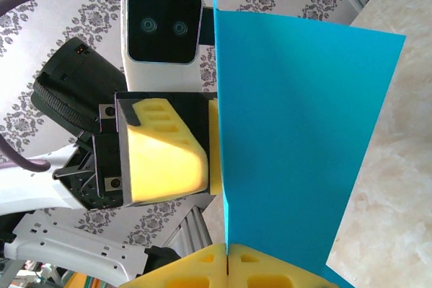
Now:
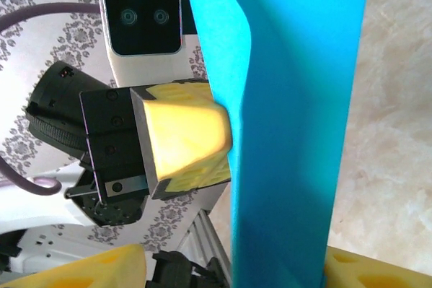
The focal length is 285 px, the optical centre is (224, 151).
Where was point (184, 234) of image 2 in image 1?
[175, 228]
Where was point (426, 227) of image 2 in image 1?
[422, 260]
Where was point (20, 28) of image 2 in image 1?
[35, 3]
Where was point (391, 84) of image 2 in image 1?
[401, 111]
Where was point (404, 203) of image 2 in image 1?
[403, 233]
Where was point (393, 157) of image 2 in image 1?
[396, 185]
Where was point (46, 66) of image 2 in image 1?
[57, 46]
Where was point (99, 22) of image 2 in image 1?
[116, 8]
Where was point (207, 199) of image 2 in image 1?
[202, 197]
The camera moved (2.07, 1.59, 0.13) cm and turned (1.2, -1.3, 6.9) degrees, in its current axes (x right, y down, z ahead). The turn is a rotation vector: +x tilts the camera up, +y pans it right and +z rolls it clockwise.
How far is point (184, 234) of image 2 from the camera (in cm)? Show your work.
Same point in image 1: (175, 228)
Lens distortion: small
Corrected for the turn = (175, 228) rotated by (-1.2, 1.3, -6.9) degrees = (191, 239)
Parallax in x = 191 - 184 = 7 px, too small to triangulate
Depth: about 81.6 cm
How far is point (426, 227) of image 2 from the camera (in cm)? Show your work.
Same point in image 1: (422, 260)
Lens distortion: small
Corrected for the turn = (422, 260) rotated by (-1.2, 1.3, -6.9) degrees = (446, 243)
Parallax in x = 446 - 426 = 20 px
Pixels from centre = 446 - 224 = 222 px
Depth = (focal length * move right - pixels from centre * move ahead) / parallax = (285 * 2.07 - 222 * 0.13) / 20 = (589.95 - 28.86) / 20 = 561.09 / 20 = 28.1 cm
